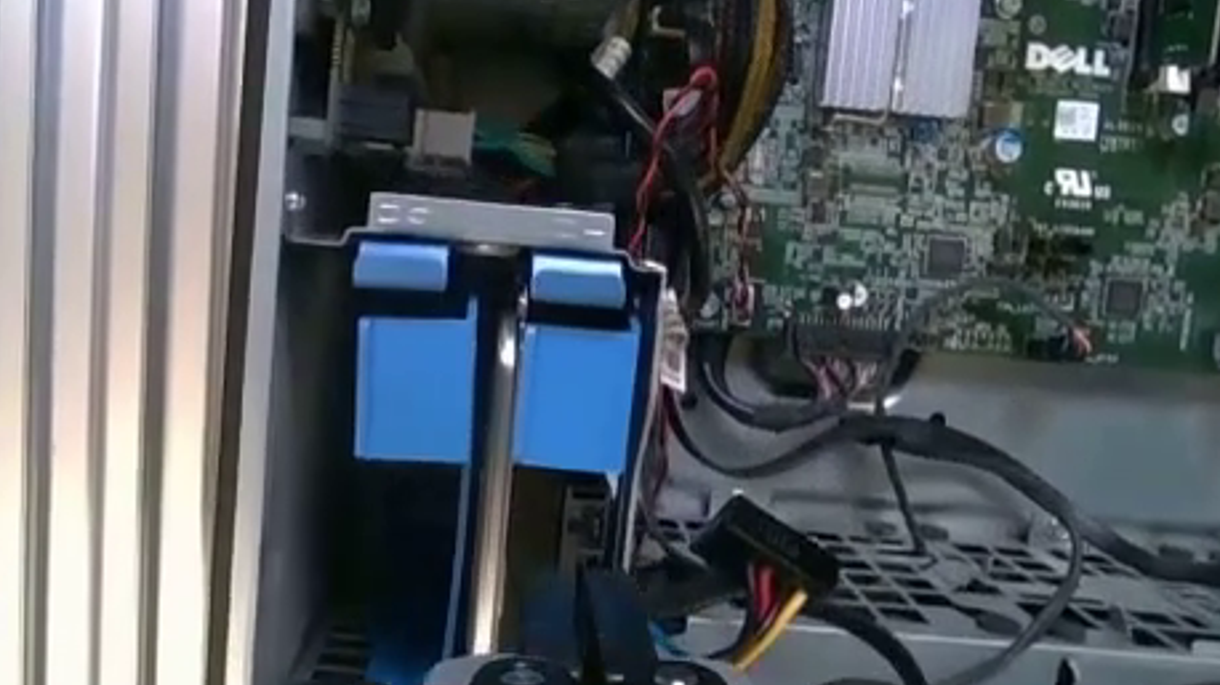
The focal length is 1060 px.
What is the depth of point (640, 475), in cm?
20.9
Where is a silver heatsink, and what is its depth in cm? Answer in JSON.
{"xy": [904, 19], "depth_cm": 31.5}
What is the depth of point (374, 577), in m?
0.33
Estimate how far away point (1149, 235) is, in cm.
32.7
